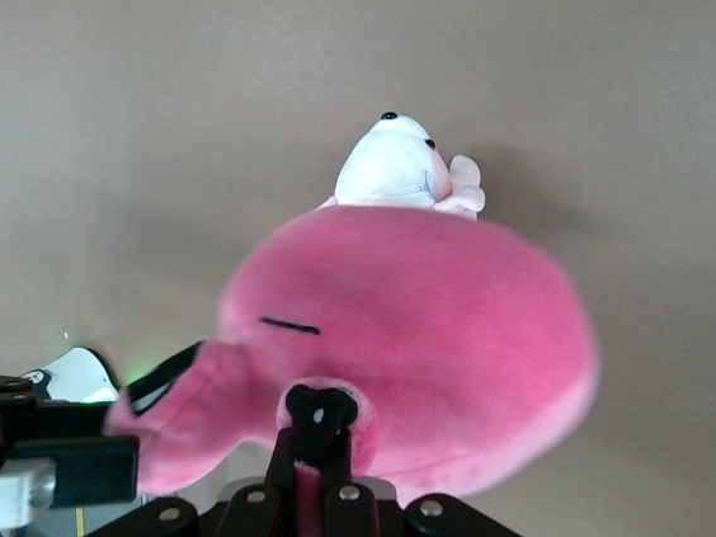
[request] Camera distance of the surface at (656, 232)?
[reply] 0.473 meters.
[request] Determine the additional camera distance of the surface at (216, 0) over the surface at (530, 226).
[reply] 0.118 meters.
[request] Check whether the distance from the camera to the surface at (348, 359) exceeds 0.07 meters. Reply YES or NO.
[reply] YES.
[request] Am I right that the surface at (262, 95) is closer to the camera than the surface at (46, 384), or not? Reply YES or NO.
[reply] YES.
